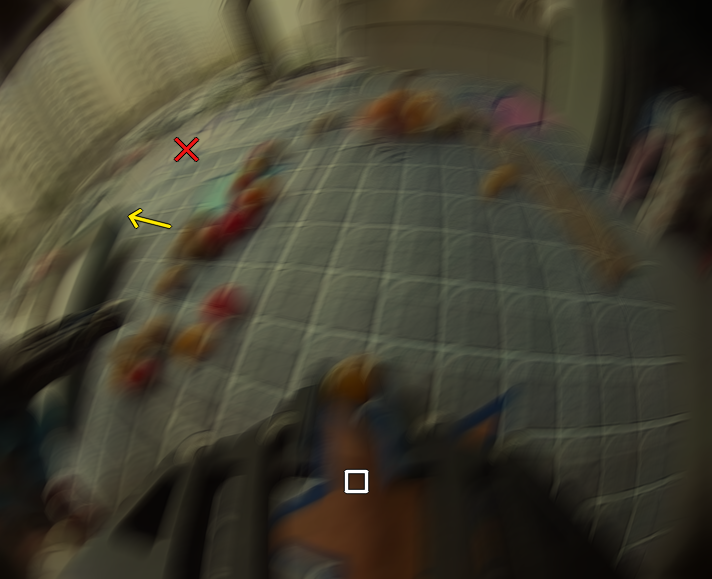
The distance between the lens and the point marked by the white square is 11.5 centimetres.
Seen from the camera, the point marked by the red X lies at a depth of 43.5 centimetres.
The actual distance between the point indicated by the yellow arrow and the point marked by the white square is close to 49.5 centimetres.
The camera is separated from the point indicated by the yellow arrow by 33.5 centimetres.
